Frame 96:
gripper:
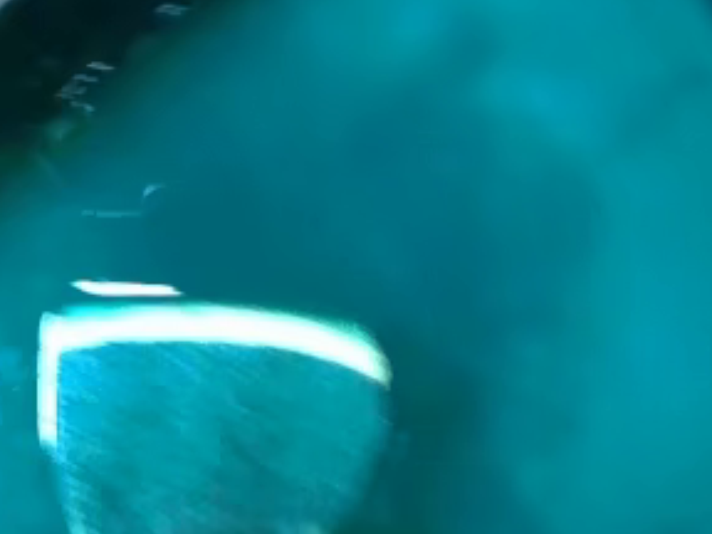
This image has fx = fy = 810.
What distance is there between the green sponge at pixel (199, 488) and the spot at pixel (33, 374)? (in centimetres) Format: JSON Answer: {"estimate_cm": 3.7}
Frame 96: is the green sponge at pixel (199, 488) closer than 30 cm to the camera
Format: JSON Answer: {"estimate": true}
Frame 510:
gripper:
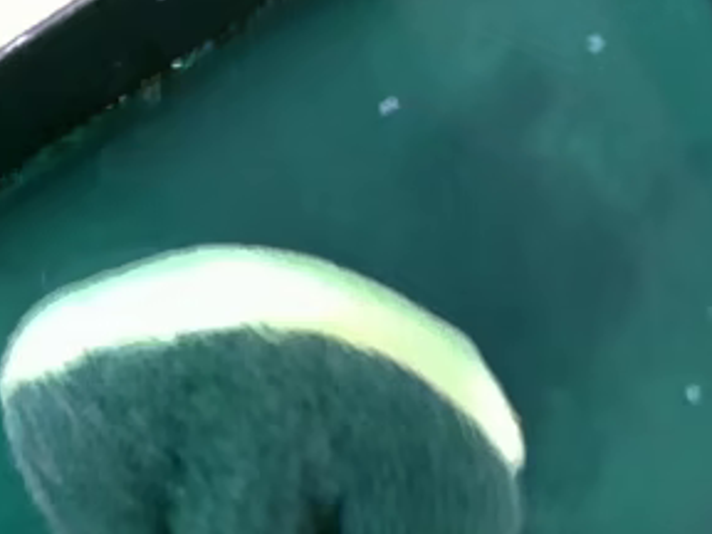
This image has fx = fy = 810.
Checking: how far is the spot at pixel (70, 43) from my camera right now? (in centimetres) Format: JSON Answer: {"estimate_cm": 9.9}
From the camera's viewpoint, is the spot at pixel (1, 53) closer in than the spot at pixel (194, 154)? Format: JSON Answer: {"estimate": true}
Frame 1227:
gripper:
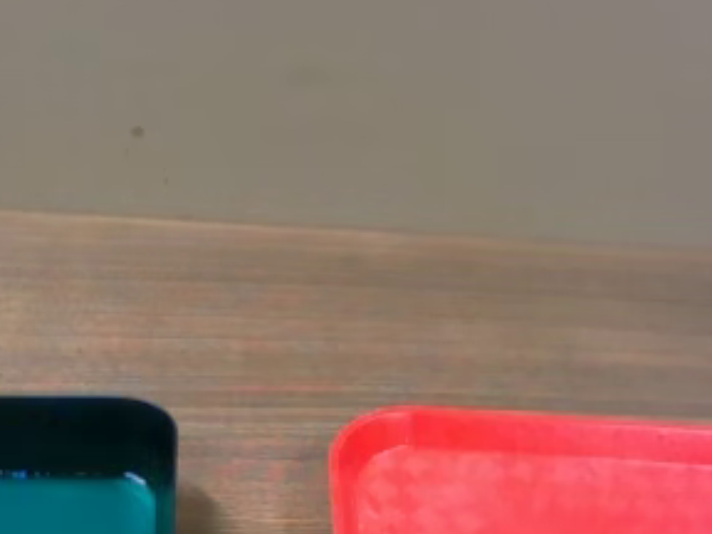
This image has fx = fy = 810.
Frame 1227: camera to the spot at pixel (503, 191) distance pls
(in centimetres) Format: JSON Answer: {"estimate_cm": 62.6}
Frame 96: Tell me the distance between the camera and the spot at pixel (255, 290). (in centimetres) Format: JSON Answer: {"estimate_cm": 15.1}
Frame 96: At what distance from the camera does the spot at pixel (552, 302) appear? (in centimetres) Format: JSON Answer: {"estimate_cm": 16.3}
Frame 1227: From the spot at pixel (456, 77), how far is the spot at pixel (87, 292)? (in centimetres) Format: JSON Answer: {"estimate_cm": 29.3}
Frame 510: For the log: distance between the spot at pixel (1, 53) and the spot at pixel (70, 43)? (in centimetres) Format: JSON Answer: {"estimate_cm": 1.2}
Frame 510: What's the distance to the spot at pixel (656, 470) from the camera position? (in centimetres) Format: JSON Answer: {"estimate_cm": 16.8}
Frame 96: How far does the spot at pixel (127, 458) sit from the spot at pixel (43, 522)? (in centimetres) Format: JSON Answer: {"estimate_cm": 2.1}
